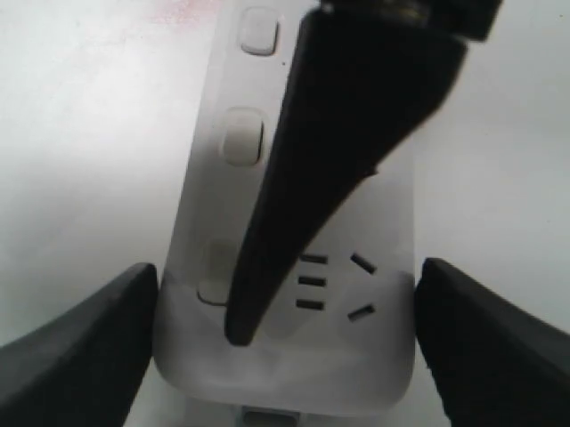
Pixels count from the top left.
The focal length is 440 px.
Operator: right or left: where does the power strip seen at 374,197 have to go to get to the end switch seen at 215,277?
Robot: left
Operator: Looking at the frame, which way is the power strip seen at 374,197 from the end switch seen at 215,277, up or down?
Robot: up
